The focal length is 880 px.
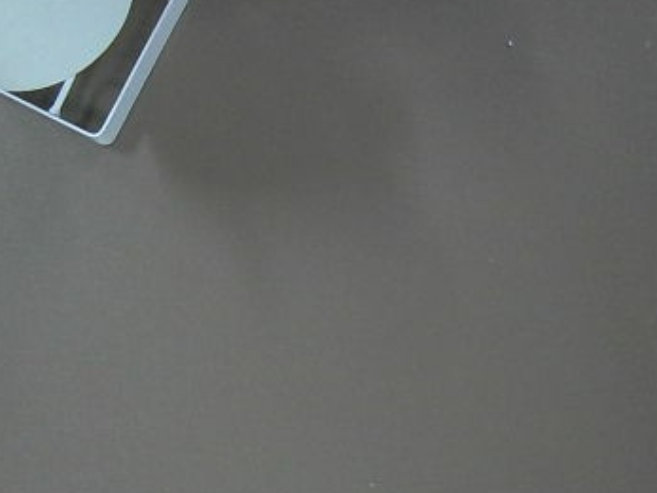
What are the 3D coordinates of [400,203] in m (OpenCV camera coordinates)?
(0.032, -0.019, 0.391)

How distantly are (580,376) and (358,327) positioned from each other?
0.097 meters

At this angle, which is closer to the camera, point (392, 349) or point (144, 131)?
point (392, 349)

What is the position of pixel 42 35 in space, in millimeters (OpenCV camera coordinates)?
(-98, -73, 311)

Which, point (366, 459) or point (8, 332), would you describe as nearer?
point (366, 459)

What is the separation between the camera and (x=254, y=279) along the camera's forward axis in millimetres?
394

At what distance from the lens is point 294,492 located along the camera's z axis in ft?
1.238

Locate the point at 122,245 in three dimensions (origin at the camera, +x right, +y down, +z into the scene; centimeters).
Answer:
(-9.4, 0.0, 40.4)

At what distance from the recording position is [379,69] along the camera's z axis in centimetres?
40.1

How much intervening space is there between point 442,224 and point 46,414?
196mm

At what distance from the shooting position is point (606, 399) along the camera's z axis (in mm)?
367

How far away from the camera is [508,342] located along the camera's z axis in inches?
14.80

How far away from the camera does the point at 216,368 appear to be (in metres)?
0.390

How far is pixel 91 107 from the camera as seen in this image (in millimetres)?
415

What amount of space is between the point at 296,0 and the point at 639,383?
229 millimetres

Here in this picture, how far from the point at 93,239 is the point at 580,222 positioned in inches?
8.57

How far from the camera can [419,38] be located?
0.401 m

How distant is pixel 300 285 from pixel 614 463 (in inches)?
6.08

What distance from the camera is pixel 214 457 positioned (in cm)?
38.4

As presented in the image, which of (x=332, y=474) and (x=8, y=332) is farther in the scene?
(x=8, y=332)

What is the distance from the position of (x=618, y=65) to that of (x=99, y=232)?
243 mm
